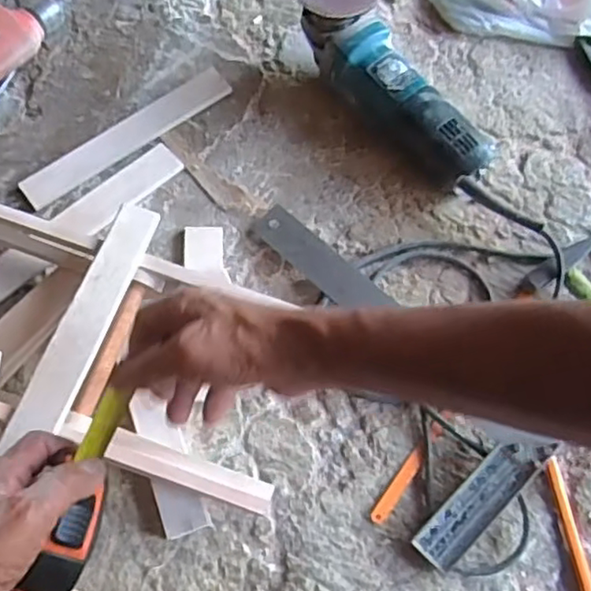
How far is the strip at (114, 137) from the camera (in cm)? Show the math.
Endpoints: (25, 199), (225, 79)
Physical size ~ 25.1 cm
Apparent size = sqrt((225 - 25)**2 + (199 - 79)**2) = 233 px
Focal length ~ 630 px
Distance from the camera = focal length * physical size / apparent size = 630 * 25.1 / 233 = 67.9 cm
